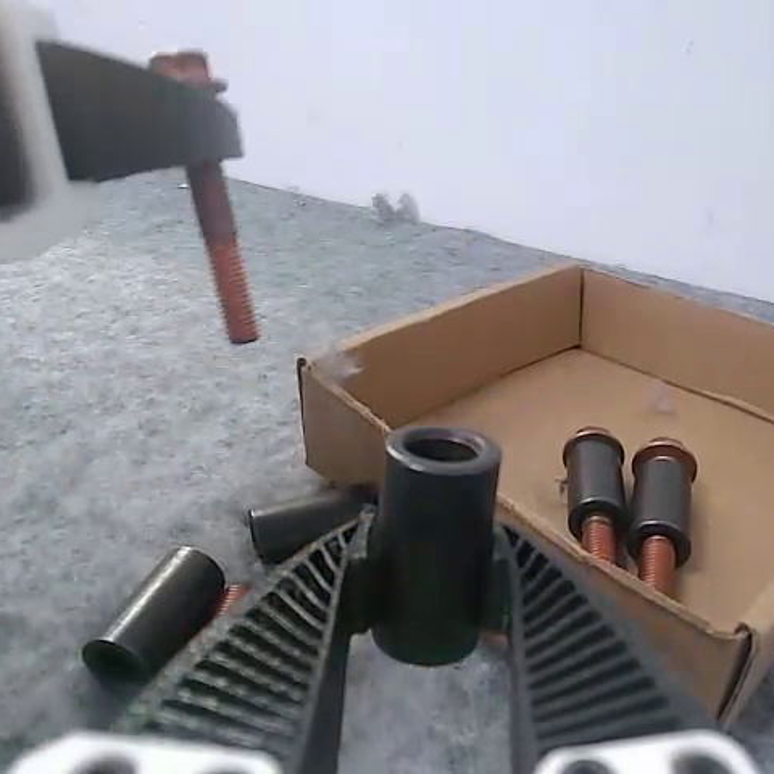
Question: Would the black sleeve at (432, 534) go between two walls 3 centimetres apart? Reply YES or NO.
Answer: YES

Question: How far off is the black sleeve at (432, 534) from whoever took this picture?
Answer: 10.4 centimetres

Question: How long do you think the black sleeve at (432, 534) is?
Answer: 3.6 centimetres

